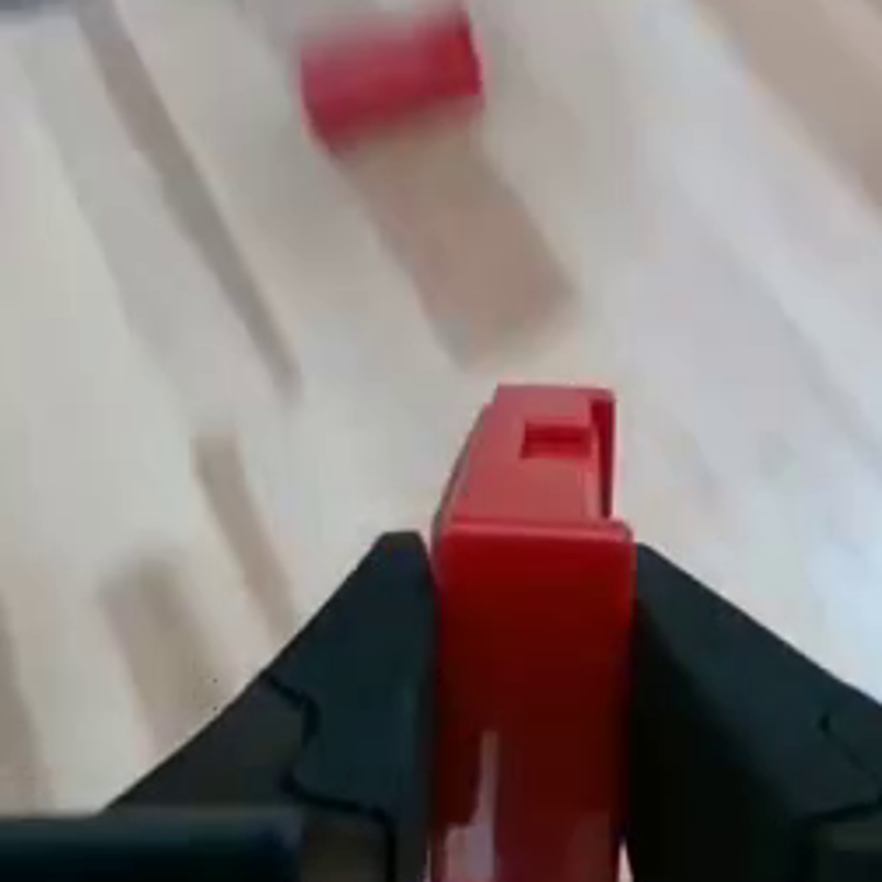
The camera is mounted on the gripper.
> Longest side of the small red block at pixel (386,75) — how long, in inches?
2.4 inches
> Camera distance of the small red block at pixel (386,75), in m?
0.390 metres
